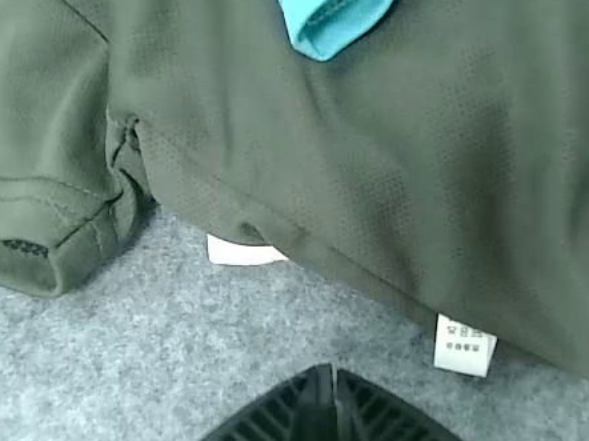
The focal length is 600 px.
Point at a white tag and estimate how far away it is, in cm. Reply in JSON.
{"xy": [464, 344], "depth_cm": 15.6}
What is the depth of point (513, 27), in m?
0.140
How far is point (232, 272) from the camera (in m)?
0.167
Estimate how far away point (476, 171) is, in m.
0.145
